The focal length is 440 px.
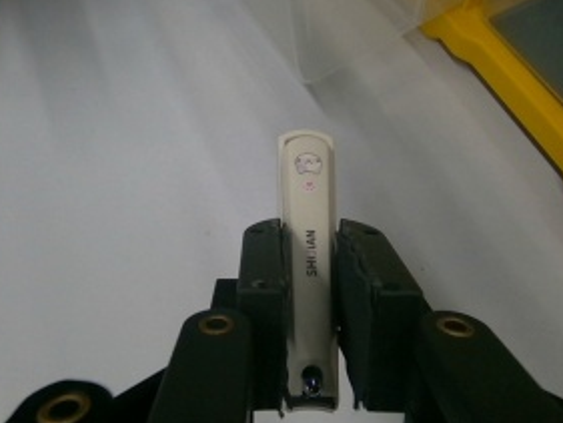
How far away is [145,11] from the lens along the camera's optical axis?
28.7 centimetres

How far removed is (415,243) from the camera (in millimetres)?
210

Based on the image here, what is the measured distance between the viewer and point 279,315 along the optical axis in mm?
71

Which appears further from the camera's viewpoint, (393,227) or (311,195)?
(393,227)

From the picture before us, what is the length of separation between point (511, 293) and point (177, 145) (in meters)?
0.183

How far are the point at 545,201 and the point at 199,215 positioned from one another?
0.560 feet

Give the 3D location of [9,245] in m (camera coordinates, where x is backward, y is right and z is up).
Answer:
(-0.224, -0.144, -0.018)

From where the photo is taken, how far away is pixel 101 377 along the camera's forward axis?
0.635 feet

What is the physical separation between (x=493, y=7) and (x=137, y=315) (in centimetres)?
23.4

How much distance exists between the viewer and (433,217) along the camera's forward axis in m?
0.215

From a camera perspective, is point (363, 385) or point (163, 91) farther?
point (163, 91)

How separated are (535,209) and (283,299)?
188mm

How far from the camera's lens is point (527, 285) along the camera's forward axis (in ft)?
0.652

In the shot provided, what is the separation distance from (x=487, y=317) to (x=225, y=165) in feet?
0.482

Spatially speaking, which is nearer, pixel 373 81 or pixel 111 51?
pixel 373 81

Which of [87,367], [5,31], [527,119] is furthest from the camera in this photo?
[5,31]

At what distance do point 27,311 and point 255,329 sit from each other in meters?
0.185

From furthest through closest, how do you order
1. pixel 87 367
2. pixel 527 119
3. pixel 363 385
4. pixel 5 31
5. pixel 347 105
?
pixel 5 31 > pixel 347 105 > pixel 527 119 > pixel 87 367 > pixel 363 385

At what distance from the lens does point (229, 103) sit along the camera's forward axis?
0.251 meters

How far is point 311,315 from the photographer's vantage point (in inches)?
3.42

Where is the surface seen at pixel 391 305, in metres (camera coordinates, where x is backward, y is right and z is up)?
(-0.071, 0.018, -0.015)

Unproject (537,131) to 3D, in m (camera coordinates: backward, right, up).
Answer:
(-0.215, 0.124, 0.039)

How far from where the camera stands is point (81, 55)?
27.5 cm
